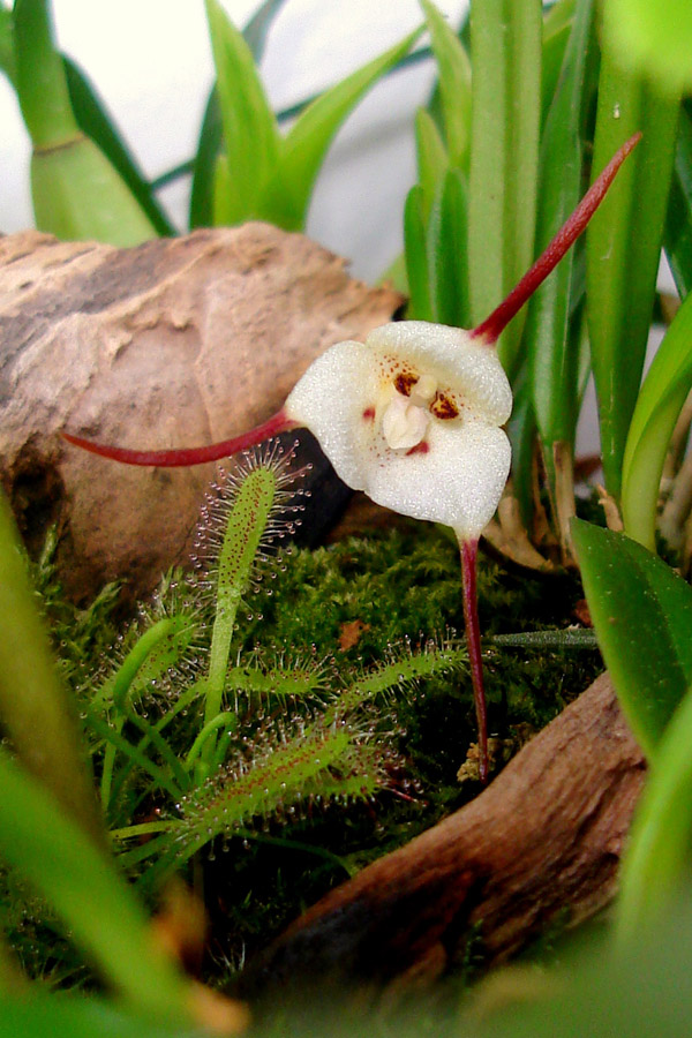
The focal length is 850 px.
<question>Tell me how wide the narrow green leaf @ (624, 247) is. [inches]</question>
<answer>about 0.4in</answer>
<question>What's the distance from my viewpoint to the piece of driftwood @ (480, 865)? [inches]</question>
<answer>about 3.3in</answer>
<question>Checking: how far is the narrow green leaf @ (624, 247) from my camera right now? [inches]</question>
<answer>about 4.5in</answer>
